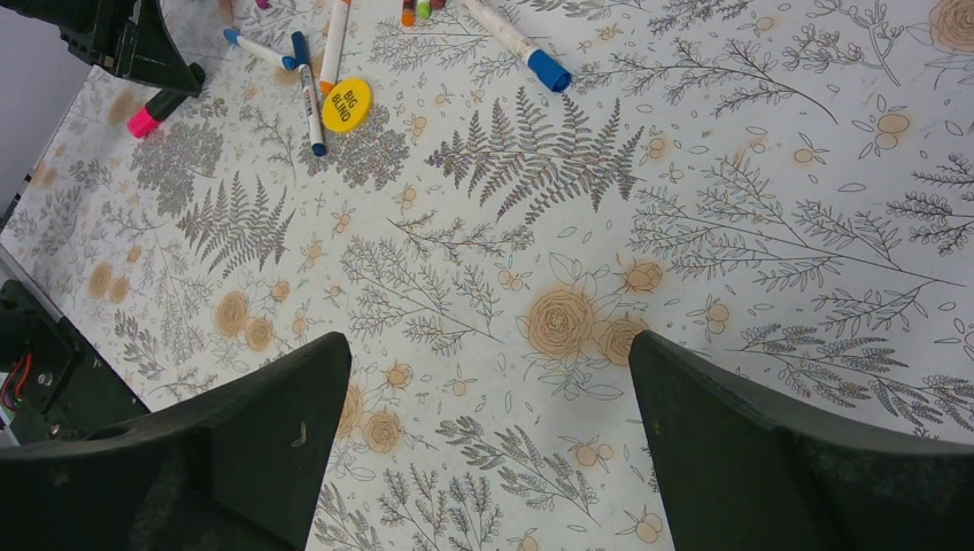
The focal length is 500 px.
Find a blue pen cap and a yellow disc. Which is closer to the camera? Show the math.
Blue pen cap: at (556, 77), depth ≈ 32.9 cm
Yellow disc: at (346, 109), depth ≈ 41.7 cm
Compare the depths: 32.9 < 41.7
Closer: blue pen cap
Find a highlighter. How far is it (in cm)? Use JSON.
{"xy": [153, 114], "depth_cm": 52.9}
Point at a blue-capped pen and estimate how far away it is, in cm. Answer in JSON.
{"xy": [302, 57], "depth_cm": 45.5}
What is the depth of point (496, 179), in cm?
34.5
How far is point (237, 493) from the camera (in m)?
0.09
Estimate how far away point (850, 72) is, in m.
0.27
